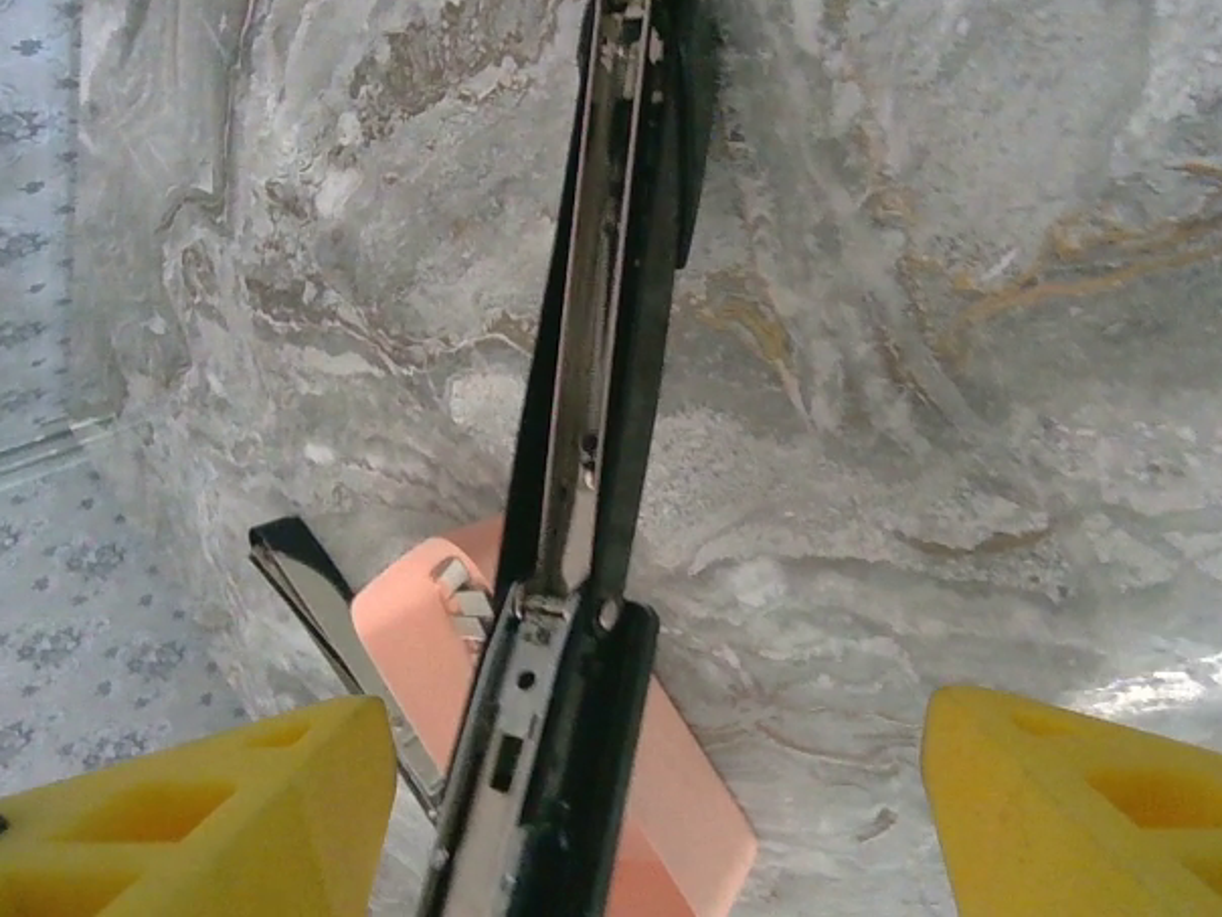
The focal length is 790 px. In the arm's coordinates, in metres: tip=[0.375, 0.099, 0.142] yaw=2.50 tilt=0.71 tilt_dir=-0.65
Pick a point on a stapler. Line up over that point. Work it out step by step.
Stapler: pixel (607, 310)
Going straight down, the gripper lands at: (1014, 402)
Gap right in the picture: about -0.065 m
Gap up in the picture: about 0.025 m
Picture right, in the arm's axes = (cos(yaw), sin(yaw)) = (cos(2.50), sin(2.50)) = (-0.801, 0.598)
Picture up, in the arm's axes = (-sin(yaw), cos(yaw)) = (-0.598, -0.801)
Move = gap right * picture right + gap up * picture up = -0.065 * (-0.801, 0.598) + 0.025 * (-0.598, -0.801) = (0.037, -0.059) m
Goal = tip + move = (0.375, 0.099) + (0.037, -0.059) = (0.412, 0.040) m
Length of the move = sqrt(0.037^2 + (-0.059)^2) = 0.070 m
Already lined up (within 0.02 m)? 0.070 >= 0.02, so no
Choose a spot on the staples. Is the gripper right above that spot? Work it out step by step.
Staples: pixel (466, 596)
Going straight down, the gripper lands at: (1014, 402)
Gap right in the picture: about -0.216 m
Gap up in the picture: about -0.150 m
Picture right, in the arm's axes = (cos(yaw), sin(yaw)) = (cos(2.50), sin(2.50)) = (-0.801, 0.598)
Picture up, in the arm's axes = (-sin(yaw), cos(yaw)) = (-0.598, -0.801)
Move = gap right * picture right + gap up * picture up = -0.216 * (-0.801, 0.598) + (-0.150) * (-0.598, -0.801) = (0.263, -0.009) m
Goal = tip + move = (0.375, 0.099) + (0.263, -0.009) = (0.638, 0.090) m
Length of the move = sqrt(0.263^2 + (-0.009)^2) = 0.263 m
Lined up (within 0.02 m)? 0.263 >= 0.02, so no
